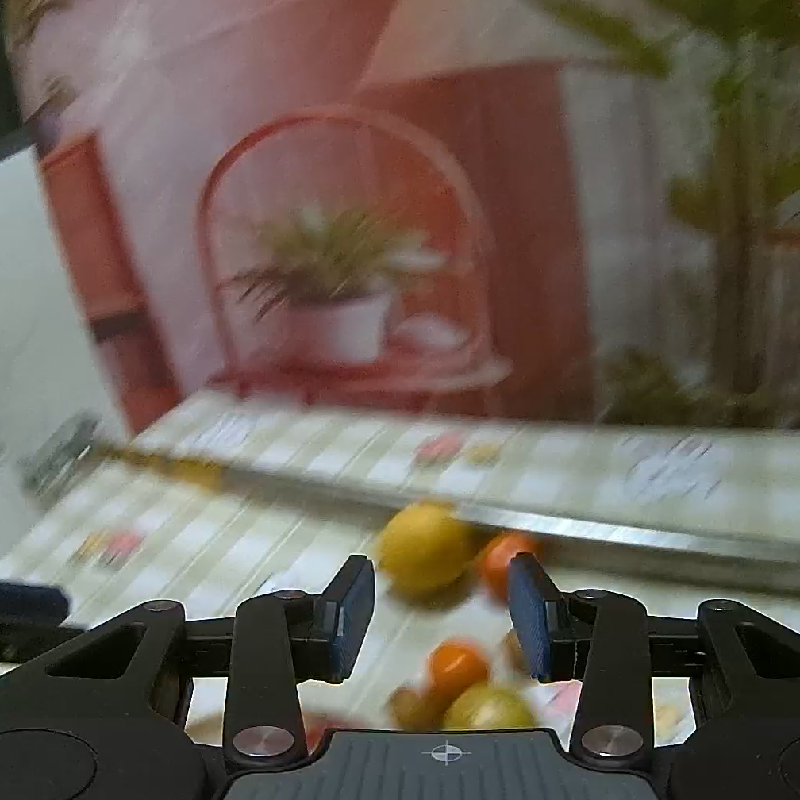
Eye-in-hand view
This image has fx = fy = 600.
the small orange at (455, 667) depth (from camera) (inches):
11.6
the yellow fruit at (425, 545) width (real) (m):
0.059
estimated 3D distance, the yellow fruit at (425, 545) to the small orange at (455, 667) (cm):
9.0
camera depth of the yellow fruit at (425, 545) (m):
0.367
